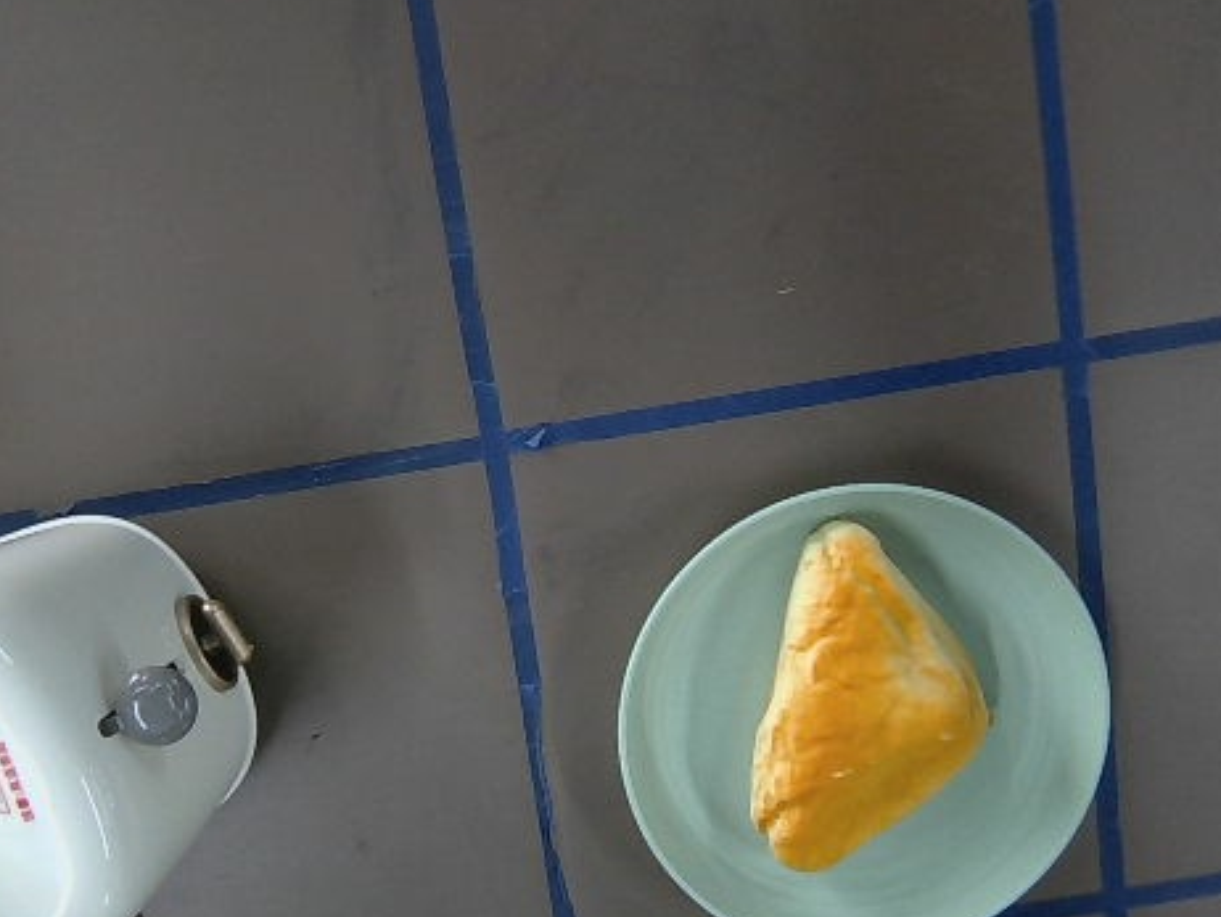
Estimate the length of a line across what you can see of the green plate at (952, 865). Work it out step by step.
Real span ≈ 20.2 cm
Edge pixels: (623, 760), (1104, 675)
Span in the image = √((1104 - 623)² + (760 - 675)²) = 488 px
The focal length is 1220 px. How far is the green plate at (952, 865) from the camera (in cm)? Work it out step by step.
Depth = focal length × real span / span in the image = 1220 × 20.2 / 488 = 50.5 cm
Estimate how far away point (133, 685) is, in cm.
37.2
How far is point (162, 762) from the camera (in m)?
0.396
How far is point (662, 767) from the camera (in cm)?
51.3
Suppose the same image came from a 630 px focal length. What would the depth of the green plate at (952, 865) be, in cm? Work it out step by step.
Depth = focal length × real span / span in the image = 630 × 20.2 / 488 = 26.1 cm
